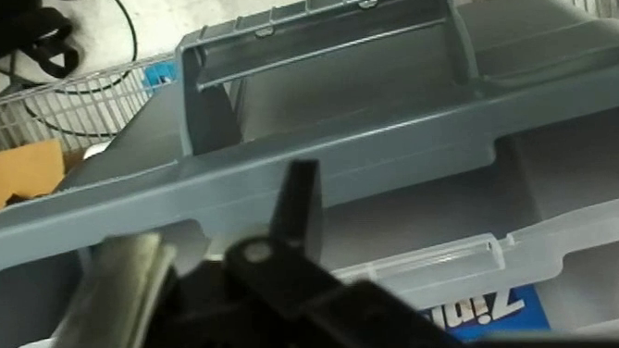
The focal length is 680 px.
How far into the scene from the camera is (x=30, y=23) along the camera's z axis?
3.904 feet

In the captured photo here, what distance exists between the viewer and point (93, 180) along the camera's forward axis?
1.103 feet

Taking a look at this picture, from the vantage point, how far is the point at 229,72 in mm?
337

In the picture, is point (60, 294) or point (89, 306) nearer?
point (89, 306)

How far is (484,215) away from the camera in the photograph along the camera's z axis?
1.004ft

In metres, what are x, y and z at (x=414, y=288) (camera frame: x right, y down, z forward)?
(0.045, 0.049, 0.295)

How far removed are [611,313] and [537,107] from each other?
0.291 ft

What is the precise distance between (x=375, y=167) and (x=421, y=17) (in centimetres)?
8.6

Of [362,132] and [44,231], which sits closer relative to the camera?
[362,132]

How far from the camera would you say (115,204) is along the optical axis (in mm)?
292

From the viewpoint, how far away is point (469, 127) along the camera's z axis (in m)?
0.265

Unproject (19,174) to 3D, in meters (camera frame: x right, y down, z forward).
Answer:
(-0.427, -0.002, 1.072)

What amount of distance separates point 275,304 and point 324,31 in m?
0.243

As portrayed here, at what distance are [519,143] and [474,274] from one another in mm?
111

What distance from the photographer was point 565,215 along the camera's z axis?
0.925 feet

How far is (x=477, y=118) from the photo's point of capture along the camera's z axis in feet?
0.864

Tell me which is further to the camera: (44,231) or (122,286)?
(44,231)

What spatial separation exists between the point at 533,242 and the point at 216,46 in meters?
0.177

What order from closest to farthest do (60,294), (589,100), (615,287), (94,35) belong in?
(589,100), (615,287), (60,294), (94,35)

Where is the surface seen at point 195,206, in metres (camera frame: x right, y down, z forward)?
(-0.046, 0.013, 0.290)

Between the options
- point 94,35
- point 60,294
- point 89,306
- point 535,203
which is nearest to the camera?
point 89,306

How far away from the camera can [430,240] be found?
11.89 inches

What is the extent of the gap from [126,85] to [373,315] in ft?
4.273
